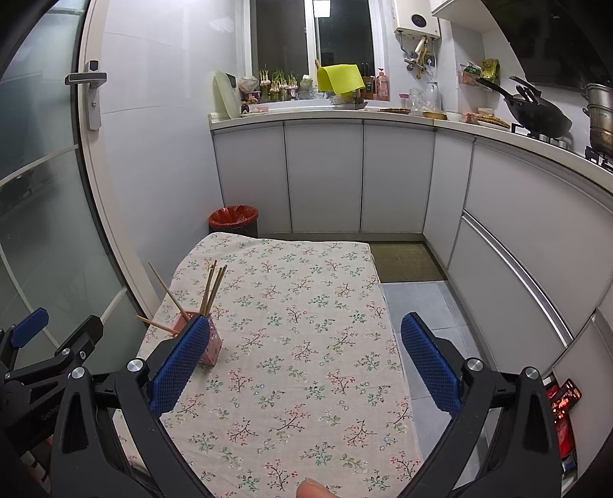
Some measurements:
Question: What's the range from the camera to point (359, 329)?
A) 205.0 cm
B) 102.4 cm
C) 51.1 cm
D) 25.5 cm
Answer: C)

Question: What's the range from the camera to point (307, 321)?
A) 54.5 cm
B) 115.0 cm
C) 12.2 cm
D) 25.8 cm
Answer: A)

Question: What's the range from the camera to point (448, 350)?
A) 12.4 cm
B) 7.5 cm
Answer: B)

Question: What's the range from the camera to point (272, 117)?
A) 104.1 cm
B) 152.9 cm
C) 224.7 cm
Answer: A)

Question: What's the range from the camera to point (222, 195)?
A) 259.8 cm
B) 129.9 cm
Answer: B)

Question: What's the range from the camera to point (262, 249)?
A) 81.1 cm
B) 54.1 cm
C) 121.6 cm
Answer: A)

